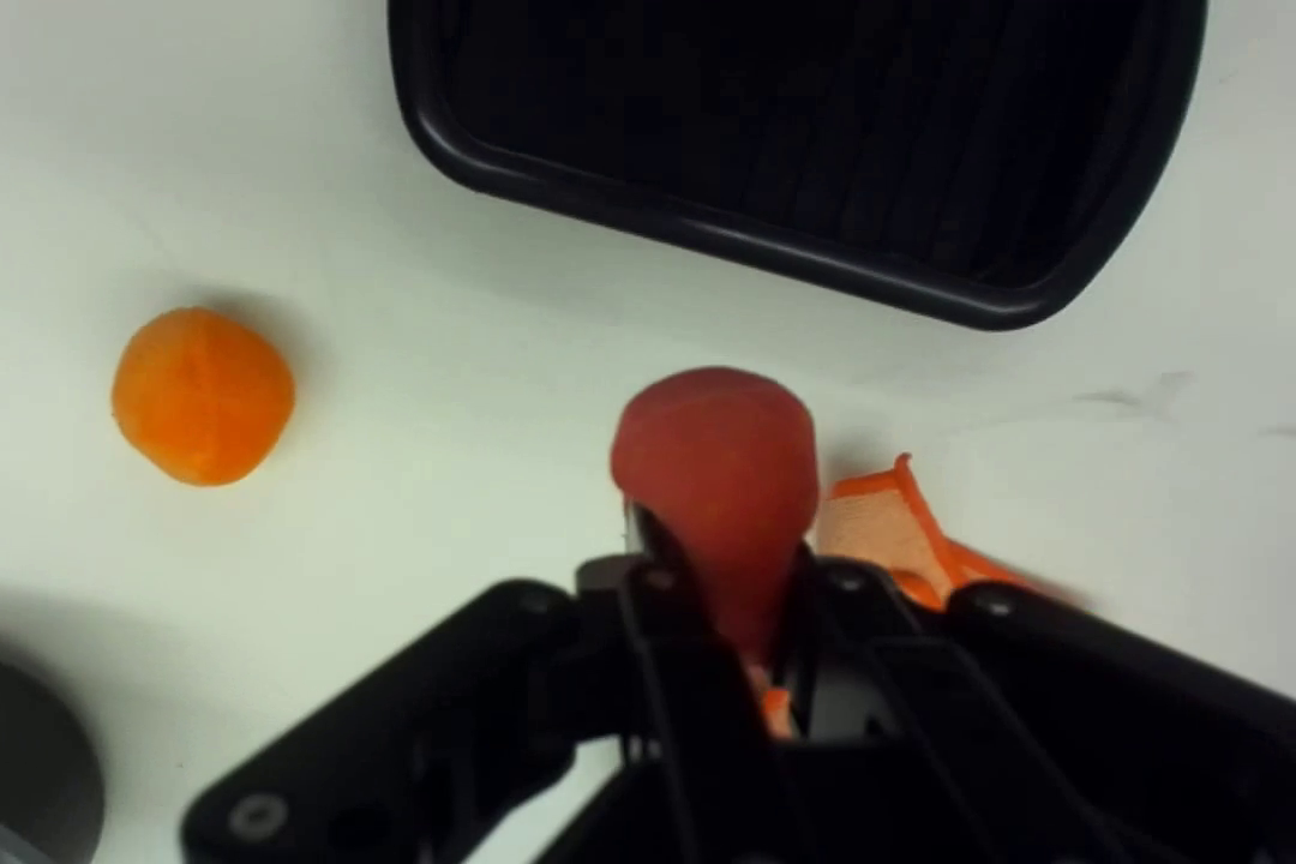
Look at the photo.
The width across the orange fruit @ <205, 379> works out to 5 centimetres.
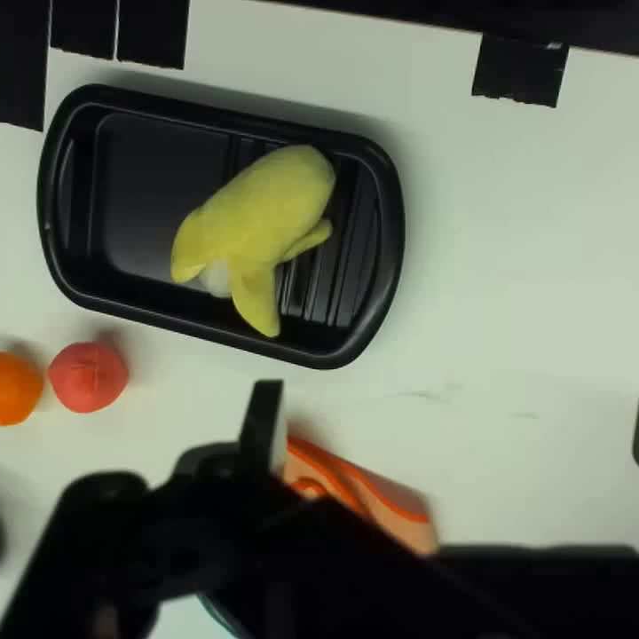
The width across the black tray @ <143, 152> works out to 15 centimetres.
